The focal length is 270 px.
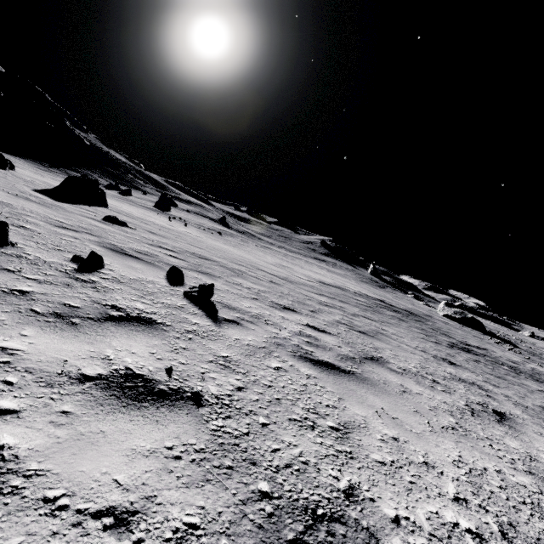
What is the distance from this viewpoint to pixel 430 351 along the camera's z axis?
887cm

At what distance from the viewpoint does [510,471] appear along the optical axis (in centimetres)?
254

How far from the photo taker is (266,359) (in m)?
2.88

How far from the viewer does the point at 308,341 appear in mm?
4258

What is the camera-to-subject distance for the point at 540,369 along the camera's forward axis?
63.3ft

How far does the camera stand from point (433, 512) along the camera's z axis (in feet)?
5.19

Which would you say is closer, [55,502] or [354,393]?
[55,502]

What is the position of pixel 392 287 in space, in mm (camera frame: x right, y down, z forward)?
(28549, 3733, 64562)

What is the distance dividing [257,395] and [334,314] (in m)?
6.79

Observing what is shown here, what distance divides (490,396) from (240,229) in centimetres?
4990

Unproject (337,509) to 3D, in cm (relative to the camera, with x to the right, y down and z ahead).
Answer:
(32, 116, 133)

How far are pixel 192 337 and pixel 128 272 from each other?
1.97m

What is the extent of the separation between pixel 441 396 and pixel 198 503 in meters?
4.37

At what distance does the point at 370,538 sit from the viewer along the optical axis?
4.07 feet

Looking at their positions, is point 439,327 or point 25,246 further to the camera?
point 439,327

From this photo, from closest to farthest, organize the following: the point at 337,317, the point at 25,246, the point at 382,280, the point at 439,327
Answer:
the point at 25,246 → the point at 337,317 → the point at 439,327 → the point at 382,280

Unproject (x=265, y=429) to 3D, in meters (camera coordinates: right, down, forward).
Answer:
(-0.04, 1.00, 1.72)

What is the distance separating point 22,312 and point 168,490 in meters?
1.71

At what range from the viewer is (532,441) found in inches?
149

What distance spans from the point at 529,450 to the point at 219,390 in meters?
4.08

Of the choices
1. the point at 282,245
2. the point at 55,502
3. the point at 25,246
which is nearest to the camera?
the point at 55,502

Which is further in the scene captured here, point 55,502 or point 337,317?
point 337,317

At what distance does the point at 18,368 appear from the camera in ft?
4.64
